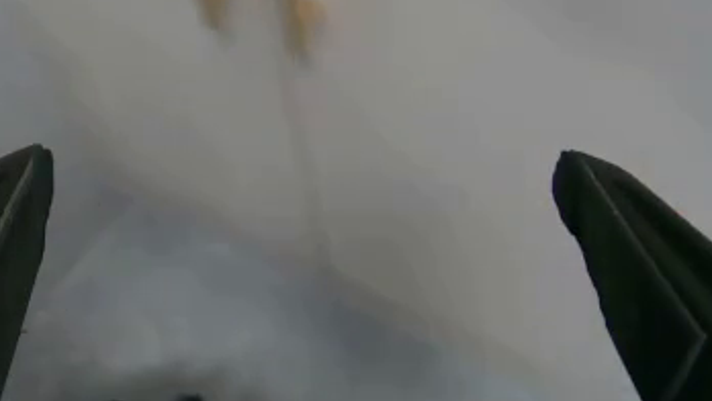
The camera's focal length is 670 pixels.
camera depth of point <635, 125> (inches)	20
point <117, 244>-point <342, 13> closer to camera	point <342, 13>
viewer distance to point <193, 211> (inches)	42
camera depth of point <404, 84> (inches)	24
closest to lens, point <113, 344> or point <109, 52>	point <109, 52>
